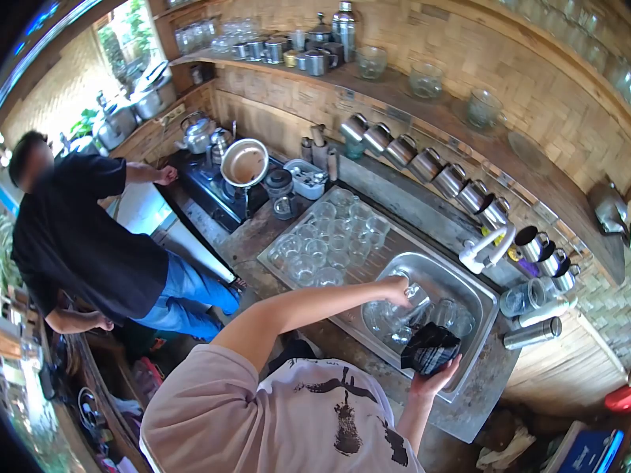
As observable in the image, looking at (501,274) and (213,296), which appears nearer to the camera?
(501,274)

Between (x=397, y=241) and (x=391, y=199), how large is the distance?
0.15 m

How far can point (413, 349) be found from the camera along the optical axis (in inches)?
18.73

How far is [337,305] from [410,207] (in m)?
0.48

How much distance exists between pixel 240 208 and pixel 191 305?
0.69 meters

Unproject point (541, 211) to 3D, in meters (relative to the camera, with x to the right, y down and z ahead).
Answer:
(0.459, -0.056, 0.332)

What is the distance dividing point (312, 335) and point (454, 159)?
665 mm

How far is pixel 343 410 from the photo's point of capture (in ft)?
0.98

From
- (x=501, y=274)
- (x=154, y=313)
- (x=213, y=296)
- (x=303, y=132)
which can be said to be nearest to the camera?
(x=501, y=274)

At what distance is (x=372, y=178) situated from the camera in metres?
0.82

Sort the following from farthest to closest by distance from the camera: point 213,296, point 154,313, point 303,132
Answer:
point 213,296, point 303,132, point 154,313

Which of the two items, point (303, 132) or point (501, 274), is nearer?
point (501, 274)

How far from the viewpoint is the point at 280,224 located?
2.785 feet

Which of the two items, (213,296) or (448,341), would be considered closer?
(448,341)

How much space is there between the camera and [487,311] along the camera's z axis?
0.63 meters

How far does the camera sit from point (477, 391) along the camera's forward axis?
498 mm

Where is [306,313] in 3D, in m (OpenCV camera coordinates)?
(-0.018, 0.137, 0.420)

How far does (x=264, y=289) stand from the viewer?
0.72 m

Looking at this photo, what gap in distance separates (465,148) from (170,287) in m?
1.03

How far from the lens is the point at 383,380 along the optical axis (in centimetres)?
56.3

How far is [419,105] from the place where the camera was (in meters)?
0.45

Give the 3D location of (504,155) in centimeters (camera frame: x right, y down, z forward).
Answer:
(40.2, -18.2, 38.6)

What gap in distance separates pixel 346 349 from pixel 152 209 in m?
1.03
